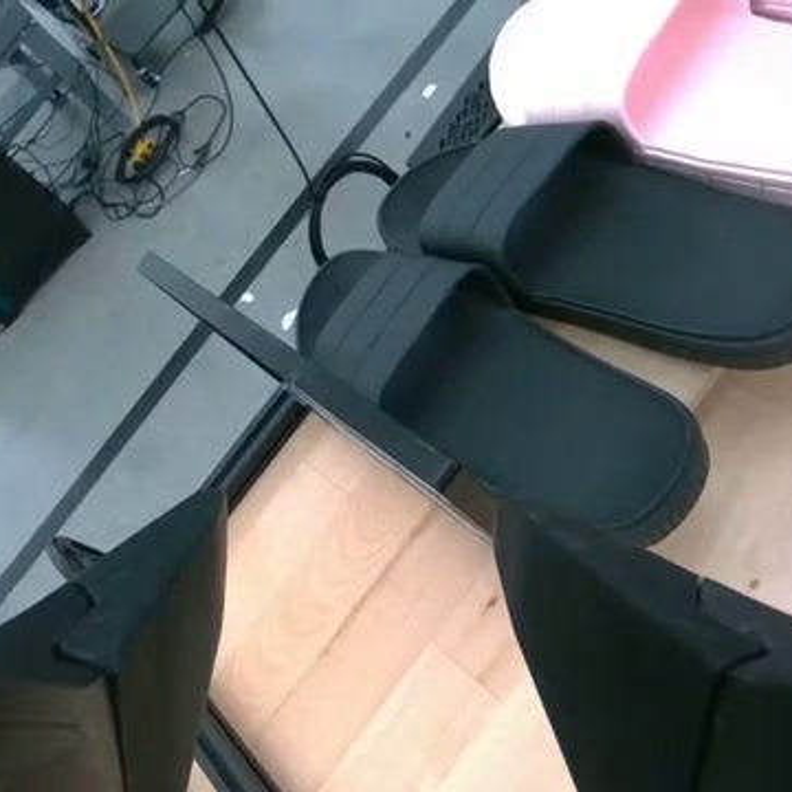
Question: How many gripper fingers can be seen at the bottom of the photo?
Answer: There are two gripper fingers.

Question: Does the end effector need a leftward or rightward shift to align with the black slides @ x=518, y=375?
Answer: right

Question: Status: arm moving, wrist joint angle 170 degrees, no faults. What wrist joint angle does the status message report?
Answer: The reported wrist joint angle is 170 degrees.

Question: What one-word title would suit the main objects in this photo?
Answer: Sandals

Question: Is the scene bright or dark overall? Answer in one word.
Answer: Bright

